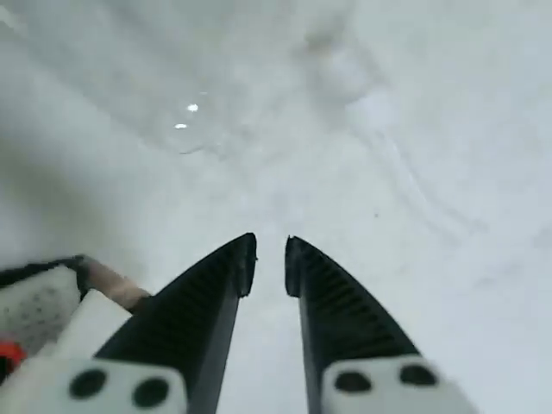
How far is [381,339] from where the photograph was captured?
0.090 meters

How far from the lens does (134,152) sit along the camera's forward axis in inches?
7.82

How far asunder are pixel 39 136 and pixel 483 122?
0.718 ft

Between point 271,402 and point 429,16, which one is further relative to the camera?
point 271,402

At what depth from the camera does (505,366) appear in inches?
10.29

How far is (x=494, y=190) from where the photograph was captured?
0.202 meters

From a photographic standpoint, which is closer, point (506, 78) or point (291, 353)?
point (506, 78)

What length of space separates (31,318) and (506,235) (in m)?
0.258

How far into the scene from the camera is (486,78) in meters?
0.176

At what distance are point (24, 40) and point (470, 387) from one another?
0.333m

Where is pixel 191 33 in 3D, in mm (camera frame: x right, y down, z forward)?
(-41, -77, 172)

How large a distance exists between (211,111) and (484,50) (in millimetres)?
126

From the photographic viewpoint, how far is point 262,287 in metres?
0.237

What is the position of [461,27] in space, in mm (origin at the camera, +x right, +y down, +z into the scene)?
(75, -77, 167)

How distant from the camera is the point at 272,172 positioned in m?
0.201

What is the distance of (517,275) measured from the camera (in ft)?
0.745

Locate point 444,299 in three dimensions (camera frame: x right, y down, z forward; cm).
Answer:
(9.7, 5.6, 23.6)

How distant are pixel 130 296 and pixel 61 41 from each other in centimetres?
14.0

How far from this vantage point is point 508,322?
244 mm

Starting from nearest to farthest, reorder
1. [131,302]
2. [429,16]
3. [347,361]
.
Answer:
[347,361] → [429,16] → [131,302]

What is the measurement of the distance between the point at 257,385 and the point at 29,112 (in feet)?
0.725

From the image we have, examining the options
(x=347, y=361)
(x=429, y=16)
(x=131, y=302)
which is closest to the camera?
(x=347, y=361)

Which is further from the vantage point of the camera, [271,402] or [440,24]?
[271,402]
